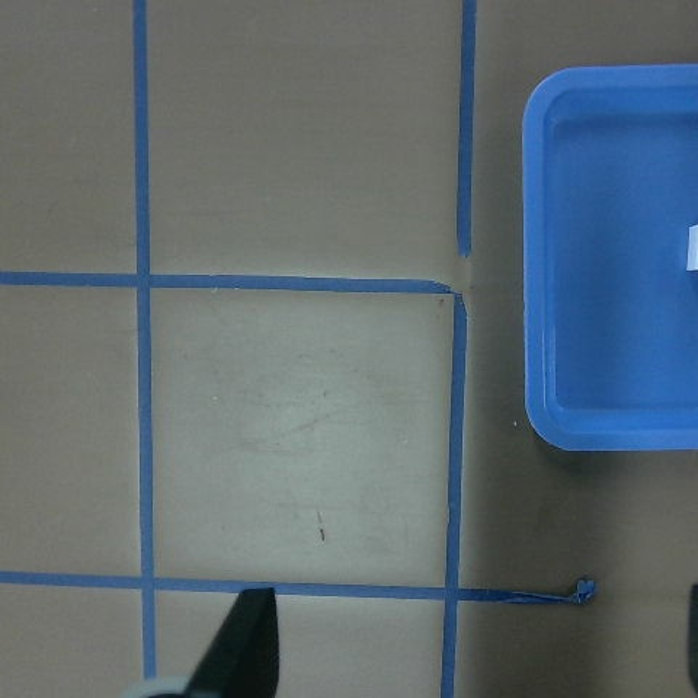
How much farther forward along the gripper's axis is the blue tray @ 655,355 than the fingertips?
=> 0.346 m
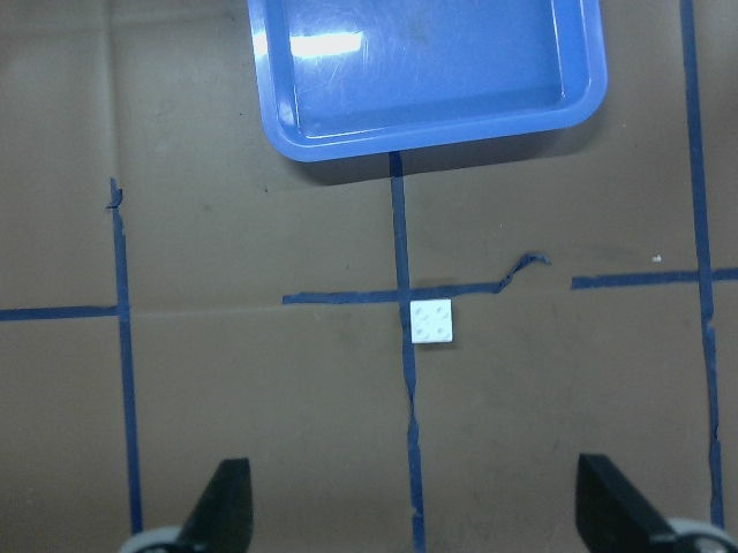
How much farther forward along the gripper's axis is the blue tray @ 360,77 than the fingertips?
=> 0.300 m
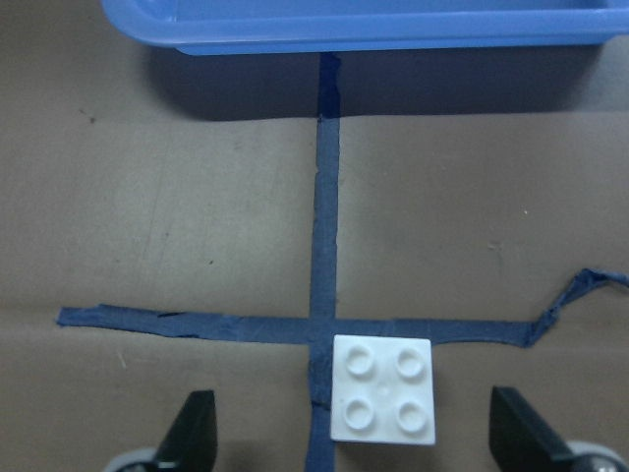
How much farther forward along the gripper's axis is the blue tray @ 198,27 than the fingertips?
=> 0.040 m
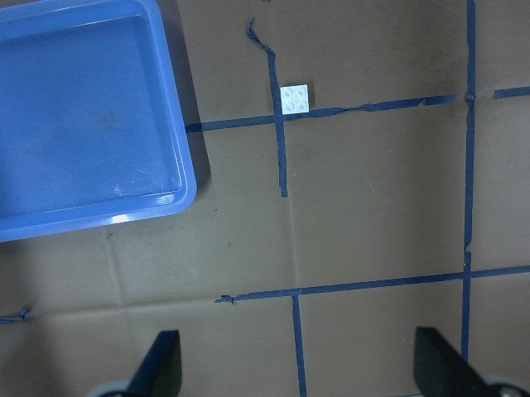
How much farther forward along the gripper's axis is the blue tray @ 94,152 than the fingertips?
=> 0.341 m
